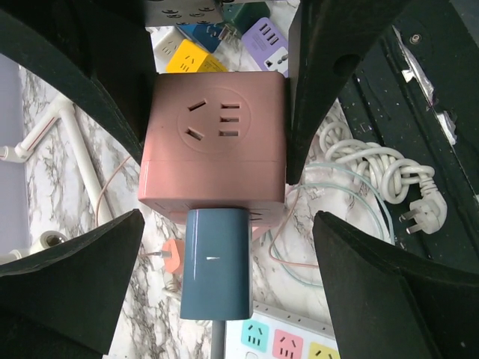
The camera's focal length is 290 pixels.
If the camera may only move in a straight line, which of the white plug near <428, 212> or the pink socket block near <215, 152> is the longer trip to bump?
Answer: the white plug
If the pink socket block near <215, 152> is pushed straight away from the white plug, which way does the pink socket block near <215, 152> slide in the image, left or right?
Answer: left
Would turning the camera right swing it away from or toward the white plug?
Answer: toward
